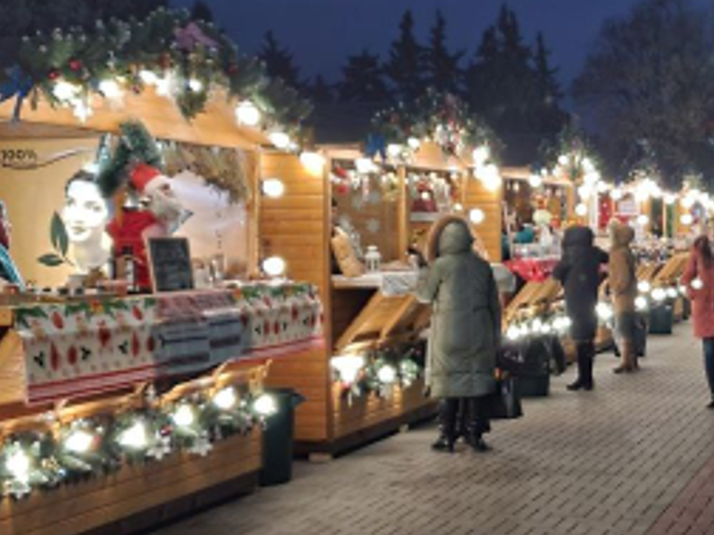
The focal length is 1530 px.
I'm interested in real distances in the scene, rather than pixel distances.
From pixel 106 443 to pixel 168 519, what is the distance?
0.94m

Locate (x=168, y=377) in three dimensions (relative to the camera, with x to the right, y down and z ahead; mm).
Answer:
(-1046, 618, 8733)

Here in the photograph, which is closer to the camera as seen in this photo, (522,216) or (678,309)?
(522,216)

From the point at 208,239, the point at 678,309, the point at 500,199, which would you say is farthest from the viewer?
the point at 678,309

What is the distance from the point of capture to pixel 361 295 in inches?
473

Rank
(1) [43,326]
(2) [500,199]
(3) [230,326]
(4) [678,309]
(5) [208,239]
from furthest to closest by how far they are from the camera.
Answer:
(4) [678,309]
(2) [500,199]
(5) [208,239]
(3) [230,326]
(1) [43,326]

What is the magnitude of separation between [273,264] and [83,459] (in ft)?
10.6

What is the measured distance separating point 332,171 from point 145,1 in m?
35.3

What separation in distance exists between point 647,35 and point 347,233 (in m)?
45.6

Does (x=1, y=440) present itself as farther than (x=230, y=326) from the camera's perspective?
No

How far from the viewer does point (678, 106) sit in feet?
160

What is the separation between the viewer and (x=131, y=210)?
31.1 feet

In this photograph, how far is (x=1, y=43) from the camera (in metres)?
7.97

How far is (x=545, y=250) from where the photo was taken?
59.6ft

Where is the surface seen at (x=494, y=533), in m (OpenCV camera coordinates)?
(0.77, 1.49, 8.55)

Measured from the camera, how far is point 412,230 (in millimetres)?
15644

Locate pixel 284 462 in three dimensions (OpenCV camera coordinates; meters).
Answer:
(-0.49, 1.34, 10.60)

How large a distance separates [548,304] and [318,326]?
318 inches

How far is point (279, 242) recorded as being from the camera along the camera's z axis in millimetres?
11657

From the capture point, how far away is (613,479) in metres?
10.2

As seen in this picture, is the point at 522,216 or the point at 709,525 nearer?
the point at 709,525

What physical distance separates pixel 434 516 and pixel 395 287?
10.2 ft

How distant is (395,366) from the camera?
12.8 metres
